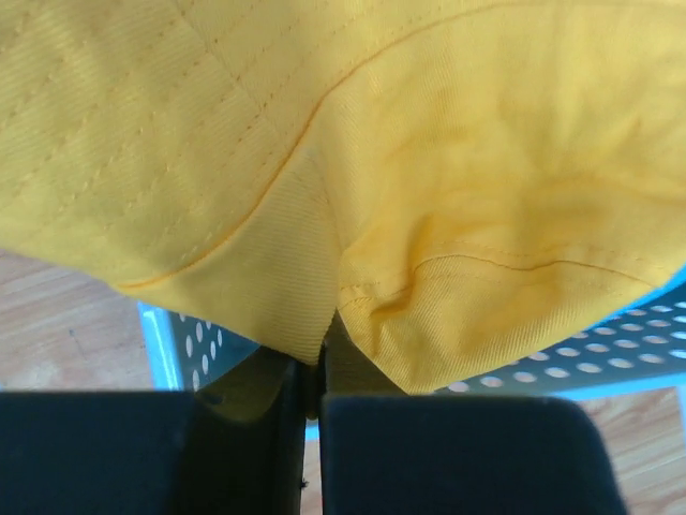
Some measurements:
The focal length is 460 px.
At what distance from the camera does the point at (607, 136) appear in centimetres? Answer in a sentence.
It's 15.3 centimetres away.
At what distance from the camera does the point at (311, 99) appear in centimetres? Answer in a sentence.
It's 11.3 centimetres away.
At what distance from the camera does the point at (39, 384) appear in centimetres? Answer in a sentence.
It's 24.6 centimetres away.
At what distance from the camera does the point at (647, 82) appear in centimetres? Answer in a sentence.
It's 14.4 centimetres away.
